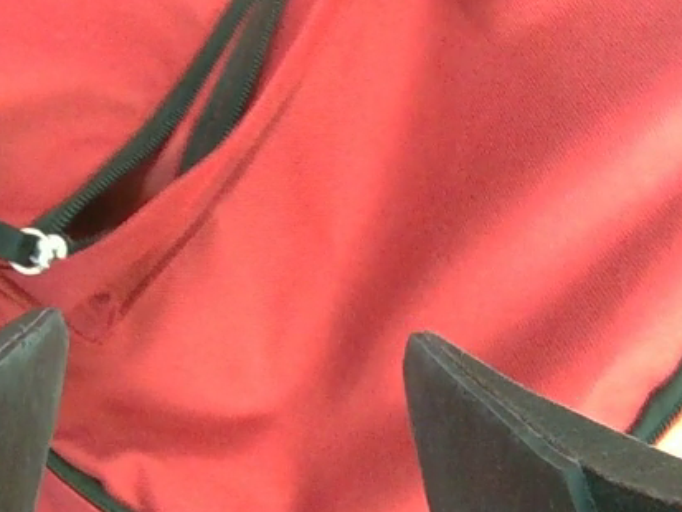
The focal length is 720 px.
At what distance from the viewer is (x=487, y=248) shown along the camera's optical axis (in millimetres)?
240

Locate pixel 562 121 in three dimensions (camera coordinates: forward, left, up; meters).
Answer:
(0.247, -0.071, 0.044)

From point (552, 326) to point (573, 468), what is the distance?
5.90 inches

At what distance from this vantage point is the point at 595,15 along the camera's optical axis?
260 mm

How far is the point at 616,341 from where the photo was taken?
21.9cm

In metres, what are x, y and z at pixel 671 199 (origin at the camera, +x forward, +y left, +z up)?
(0.231, -0.098, 0.017)

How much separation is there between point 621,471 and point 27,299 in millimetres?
179

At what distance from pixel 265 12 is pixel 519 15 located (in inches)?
4.08

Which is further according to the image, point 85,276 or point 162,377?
point 162,377

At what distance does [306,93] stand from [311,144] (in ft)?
0.061

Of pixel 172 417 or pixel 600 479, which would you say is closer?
pixel 600 479

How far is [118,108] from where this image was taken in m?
0.214

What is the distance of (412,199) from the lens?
0.855 feet

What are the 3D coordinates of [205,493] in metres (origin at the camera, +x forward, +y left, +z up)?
(0.213, 0.042, -0.072)

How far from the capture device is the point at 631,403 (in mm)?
221

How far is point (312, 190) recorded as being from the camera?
25.3 cm

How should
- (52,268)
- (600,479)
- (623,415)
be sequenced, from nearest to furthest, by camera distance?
1. (600,479)
2. (52,268)
3. (623,415)

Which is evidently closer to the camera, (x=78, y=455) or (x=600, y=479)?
(x=600, y=479)

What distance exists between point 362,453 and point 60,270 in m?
0.109

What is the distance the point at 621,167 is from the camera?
9.21 inches

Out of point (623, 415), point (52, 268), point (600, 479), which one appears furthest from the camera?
point (623, 415)

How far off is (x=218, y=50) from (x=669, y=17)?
0.146 meters

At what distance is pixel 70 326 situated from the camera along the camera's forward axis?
0.710ft
